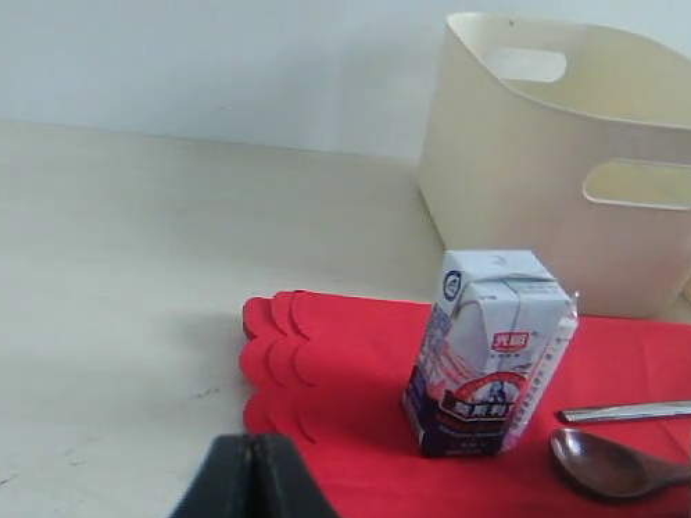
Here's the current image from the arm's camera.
If this picture were projected onto a screen, which side would the milk carton located at (501, 325) be on for the audience in front: right or left?
Right.
Would the test x < width / 2 evaluate to true for the milk carton located at (501, 325)?
No.
